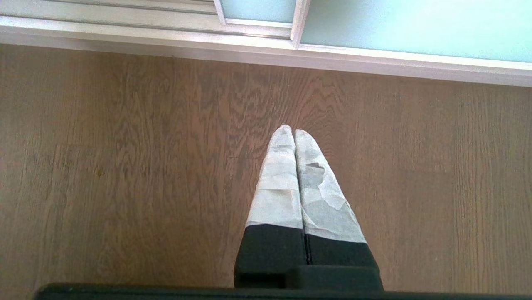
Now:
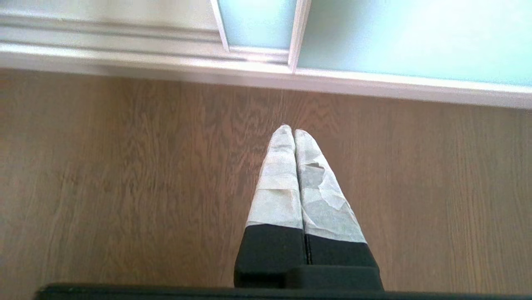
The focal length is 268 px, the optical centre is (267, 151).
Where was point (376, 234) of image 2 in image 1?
[379, 221]
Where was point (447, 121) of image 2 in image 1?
[459, 102]
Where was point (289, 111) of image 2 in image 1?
[291, 90]
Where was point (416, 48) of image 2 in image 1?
[434, 22]
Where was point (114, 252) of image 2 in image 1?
[110, 238]
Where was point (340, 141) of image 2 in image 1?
[344, 123]
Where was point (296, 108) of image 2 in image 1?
[298, 88]
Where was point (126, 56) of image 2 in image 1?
[112, 30]
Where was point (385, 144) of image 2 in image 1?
[392, 126]
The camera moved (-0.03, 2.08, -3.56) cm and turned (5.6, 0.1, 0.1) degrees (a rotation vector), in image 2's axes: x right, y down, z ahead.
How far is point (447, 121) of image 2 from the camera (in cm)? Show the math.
Match in image 1: (459, 102)
Lens distortion: small
Without the rotation = (459, 102) rotated by (-5.6, -0.1, -0.1) degrees = (456, 128)
Disparity in x = 456 - 447 = 9 px, too small to triangulate
Depth ≈ 70.4 cm
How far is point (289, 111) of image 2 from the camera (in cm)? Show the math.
Match in image 1: (291, 90)
Lens distortion: small
Without the rotation = (291, 90) rotated by (-5.6, -0.1, -0.1) degrees = (290, 117)
Disparity in y = 117 - 111 = 6 px, too small to triangulate
Depth ≈ 68.9 cm
